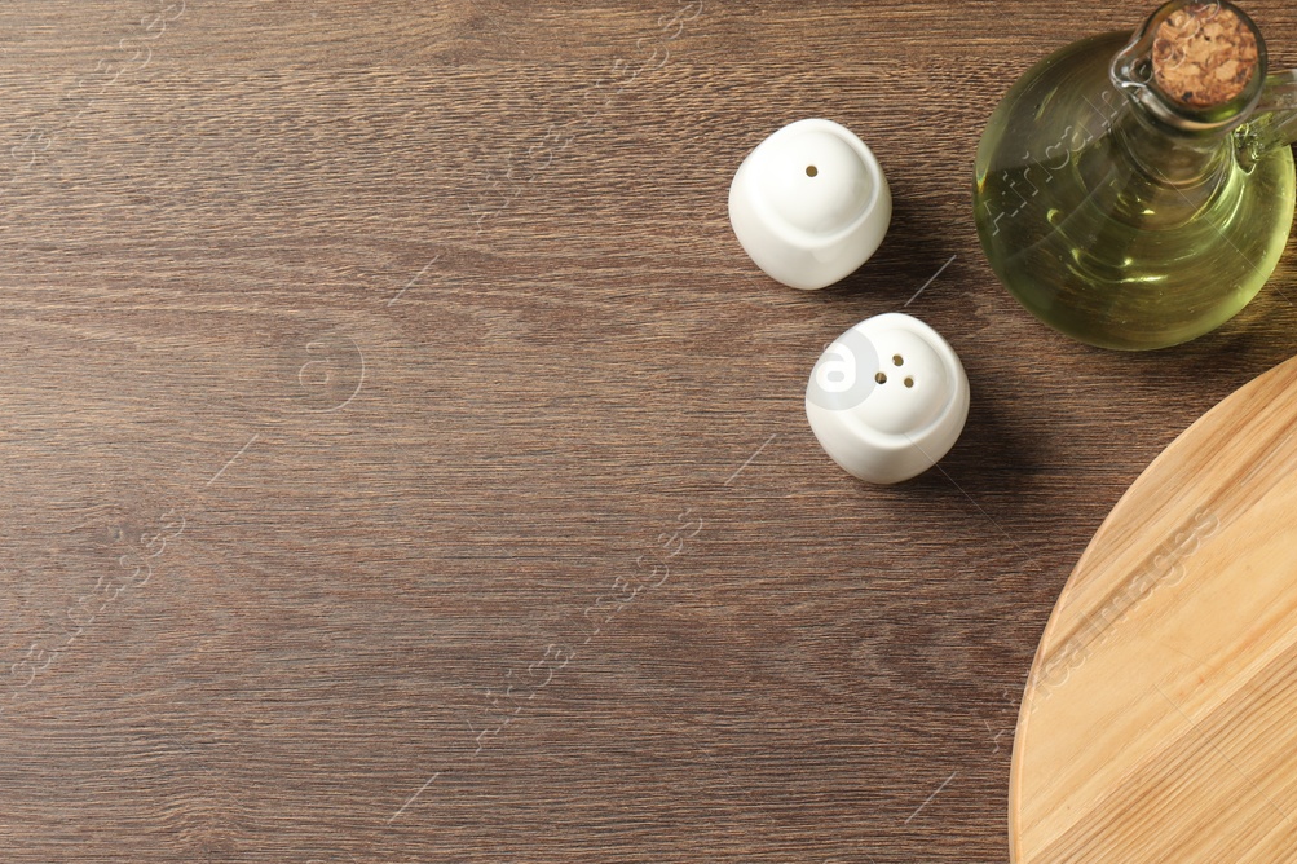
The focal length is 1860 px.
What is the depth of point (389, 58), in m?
0.61
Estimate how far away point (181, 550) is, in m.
0.60
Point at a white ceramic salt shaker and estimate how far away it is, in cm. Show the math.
Position in the image: (889, 397)
Edges: (861, 479), (916, 317)
Size in pixels = sqrt((916 - 861)^2 + (479 - 317)^2) = 171 px
Actual size ≈ 5.0 cm
Depth = focal length * actual size / size in pixels = 1860 * 5.0 / 171 = 54.4 cm
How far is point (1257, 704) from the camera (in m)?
0.47
